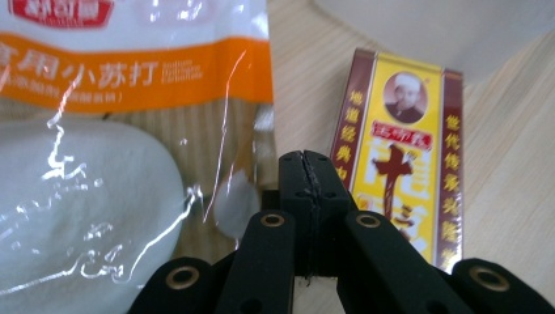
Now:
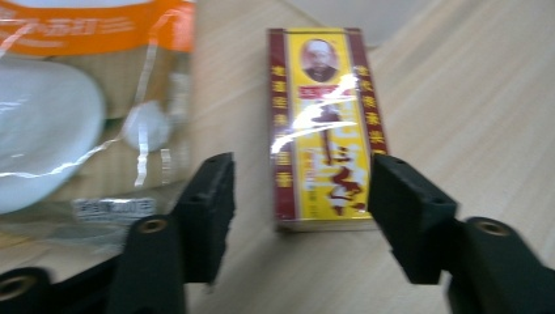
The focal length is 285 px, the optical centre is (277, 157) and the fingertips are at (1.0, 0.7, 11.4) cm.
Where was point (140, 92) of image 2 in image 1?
[225, 161]
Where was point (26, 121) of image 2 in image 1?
[91, 204]
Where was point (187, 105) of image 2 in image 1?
[274, 169]
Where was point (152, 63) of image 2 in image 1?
[232, 121]
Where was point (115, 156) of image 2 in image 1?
[207, 250]
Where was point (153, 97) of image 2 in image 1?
[239, 166]
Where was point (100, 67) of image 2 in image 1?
[168, 127]
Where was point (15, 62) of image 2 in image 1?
[68, 124]
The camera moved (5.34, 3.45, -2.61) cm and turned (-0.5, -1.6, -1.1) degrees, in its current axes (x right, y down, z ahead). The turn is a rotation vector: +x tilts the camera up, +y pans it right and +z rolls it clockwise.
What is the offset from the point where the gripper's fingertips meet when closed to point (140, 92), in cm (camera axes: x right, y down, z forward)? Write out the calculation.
Same point in image 1: (225, 161)
Lens distortion: small
Without the rotation = (225, 161) rotated by (0.5, 1.6, 1.1) degrees = (233, 158)
Shift in x = 233 - 140 = 93 px
Pixels from centre = 233 - 277 = -44 px
Depth = (focal length * move right - pixels from centre * move ahead) / shift = (285 * 5.34 - (-44) * (-2.61)) / 93 = (1521.9 - 114.84) / 93 = 1407.06 / 93 = 15.1 cm
Right of the camera = (x - centre x) * depth / focal length = (140 - 277) * 15.1 / 285 = -7.3 cm
Down from the camera = (y - centre y) * depth / focal length = (92 - 157) * 15.1 / 285 = -3.4 cm
Offset = (right, down, depth) - fingertips = (-7.3, -3.4, 15.1) - (1.0, 0.7, 11.4) = (-8.3, -4.1, 3.7) cm
Would the fingertips close on that exact spot? no
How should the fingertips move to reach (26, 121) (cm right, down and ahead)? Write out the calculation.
Same point in image 1: (91, 204)
Lens distortion: small
Without the rotation = (91, 204) rotated by (0.5, 1.6, 1.1) degrees = (102, 197)
Shift in x = 102 - 26 = 76 px
Pixels from centre = 102 - 277 = -175 px
Depth = (focal length * move right - pixels from centre * move ahead) / shift = (285 * 5.34 - (-175) * (-2.61)) / 76 = (1521.9 - 456.75) / 76 = 1065.15 / 76 = 14.0 cm
Right of the camera ~ -12.5 cm
Down from the camera ~ -1.8 cm
Offset = (right, down, depth) - fingertips = (-12.5, -1.8, 14.0) - (1.0, 0.7, 11.4) = (-13.5, -2.5, 2.6) cm
Would the fingertips close on that exact spot? no
